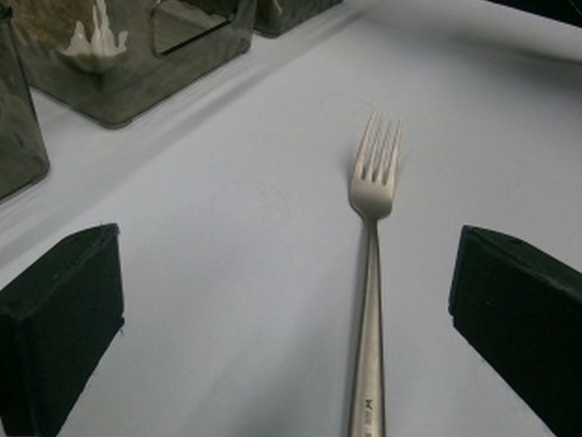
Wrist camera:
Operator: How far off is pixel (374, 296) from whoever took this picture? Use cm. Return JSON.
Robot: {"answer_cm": 17.9}
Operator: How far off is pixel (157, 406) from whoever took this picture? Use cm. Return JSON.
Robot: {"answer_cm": 13.2}
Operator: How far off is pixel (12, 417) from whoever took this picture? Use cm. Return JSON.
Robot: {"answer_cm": 6.2}
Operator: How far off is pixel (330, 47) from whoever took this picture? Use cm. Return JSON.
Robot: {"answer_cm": 34.8}
